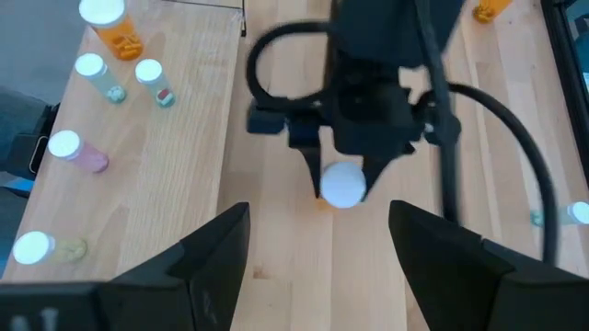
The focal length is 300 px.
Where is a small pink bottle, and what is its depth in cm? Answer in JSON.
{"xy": [68, 147], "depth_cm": 27.2}
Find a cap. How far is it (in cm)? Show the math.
Pixel: (342, 178)
Edge pixels: (343, 162), (343, 208)
Span in pixels = 208 - 162 = 46 px
True span ≈ 4.4 cm
Distance from the camera = focal length · true span / span in pixels = 300 · 4.4 / 46 = 28.7 cm
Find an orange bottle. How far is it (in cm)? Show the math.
Pixel: (121, 38)
Edge pixels: (98, 34), (131, 20)
Span in pixels = √((131 - 98)² + (34 - 20)²) = 36 px
True span ≈ 3.9 cm
Distance from the camera = focal length · true span / span in pixels = 300 · 3.9 / 36 = 32.5 cm
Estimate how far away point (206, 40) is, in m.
0.398
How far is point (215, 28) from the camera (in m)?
0.406
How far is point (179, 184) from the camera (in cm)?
33.5
